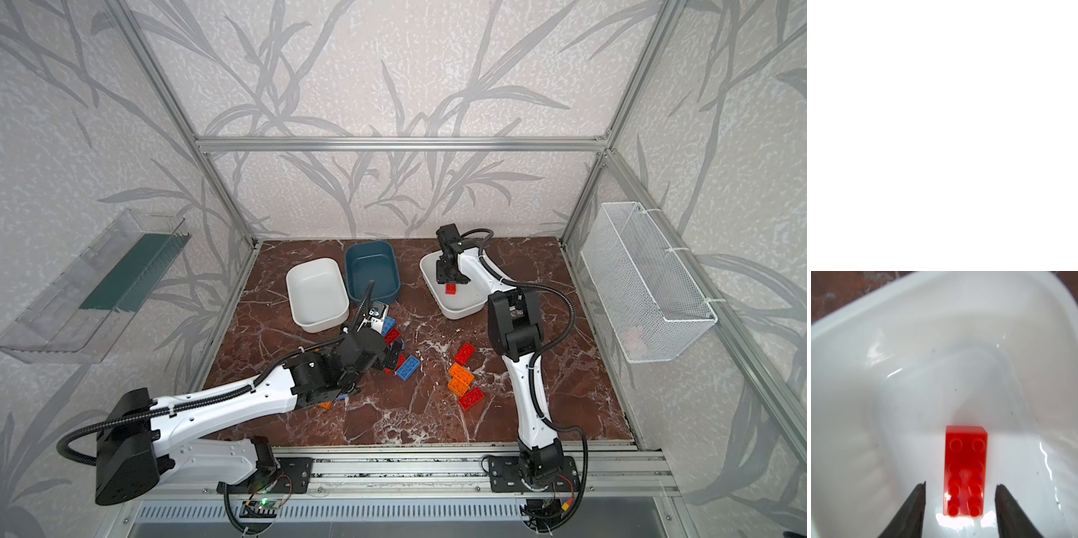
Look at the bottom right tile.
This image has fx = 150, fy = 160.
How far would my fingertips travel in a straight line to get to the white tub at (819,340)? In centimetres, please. 10.9
